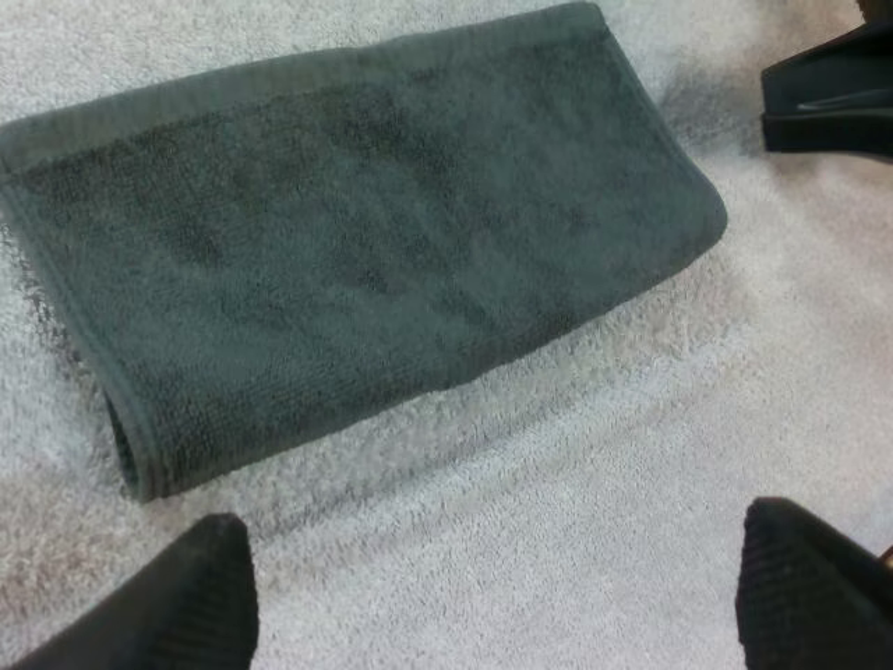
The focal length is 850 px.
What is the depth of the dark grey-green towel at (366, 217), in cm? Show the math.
Actual size: about 13.7 cm
Endpoints: (304, 55), (432, 390)
Apparent size = sqrt((432 - 304)^2 + (390 - 55)^2) = 359 px
Depth = focal length * actual size / apparent size = 850 * 13.7 / 359 = 32.4 cm
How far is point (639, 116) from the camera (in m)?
0.413
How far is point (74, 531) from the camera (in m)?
0.262
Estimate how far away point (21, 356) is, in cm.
26.4
